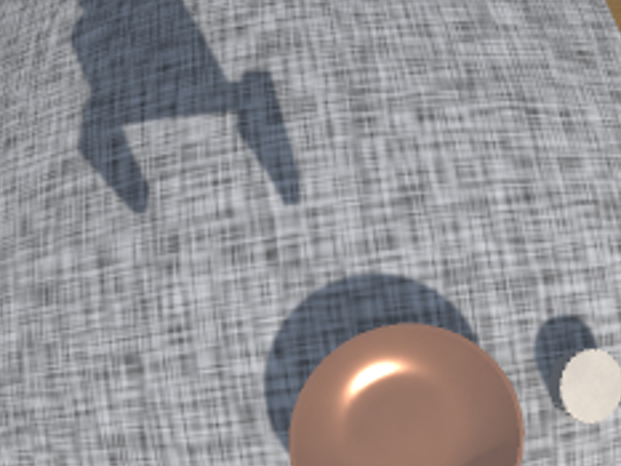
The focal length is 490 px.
How far is the cap near (585, 384) to the bowl near (403, 424)?
112 mm.
How far does the camera sit from the bowl near (403, 424)?
259 mm.
Is the separation between the cap near (585, 384) and the camera under 170 mm?
No.
